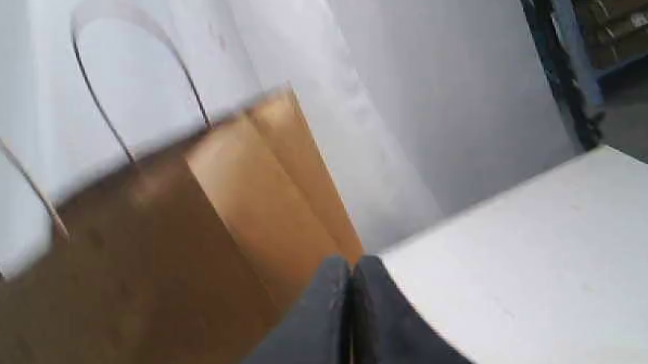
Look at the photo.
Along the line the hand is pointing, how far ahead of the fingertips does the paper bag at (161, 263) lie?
16.3 centimeters
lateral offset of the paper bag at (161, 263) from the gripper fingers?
left: 10.1 centimeters
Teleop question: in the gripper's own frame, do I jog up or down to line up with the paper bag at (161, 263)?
down
